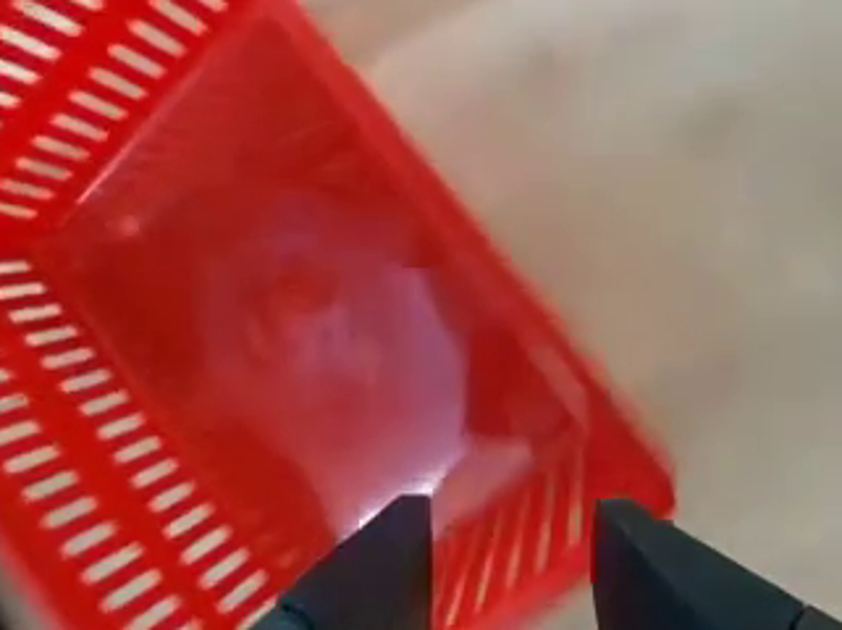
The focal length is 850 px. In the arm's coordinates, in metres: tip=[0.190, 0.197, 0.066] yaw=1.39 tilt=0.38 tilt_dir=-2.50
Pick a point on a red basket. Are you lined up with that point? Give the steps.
Red basket: at (195, 332)
Where the gripper would land: (594, 452)
Offset right in the picture ≈ -0.100 m
Offset up in the picture ≈ 0.023 m
Picture right, in the arm's axes = (cos(yaw), sin(yaw)) = (cos(1.39), sin(1.39)) = (0.180, 0.984)
Picture up, in the arm's axes = (-sin(yaw), cos(yaw)) = (-0.984, 0.180)
Move = offset right · picture right + offset up · picture up = -0.100 · (0.180, 0.984) + 0.023 · (-0.984, 0.180) = (-0.041, -0.094) m
Target = tip + move = (0.190, 0.197) + (-0.041, -0.094) = (0.149, 0.103) m
Length of the move = √((-0.041)² + (-0.094)²) = 0.103 m
Lined up (within 0.02 m)? 0.103 ≥ 0.02, so no
